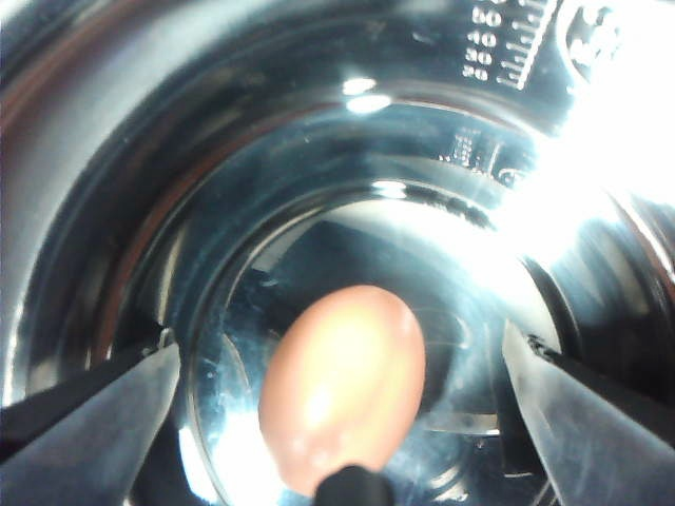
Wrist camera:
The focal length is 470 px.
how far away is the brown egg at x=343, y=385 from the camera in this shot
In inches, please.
~4.4 inches
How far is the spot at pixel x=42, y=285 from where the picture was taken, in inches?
~4.1 inches
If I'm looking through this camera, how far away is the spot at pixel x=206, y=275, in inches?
~6.2 inches
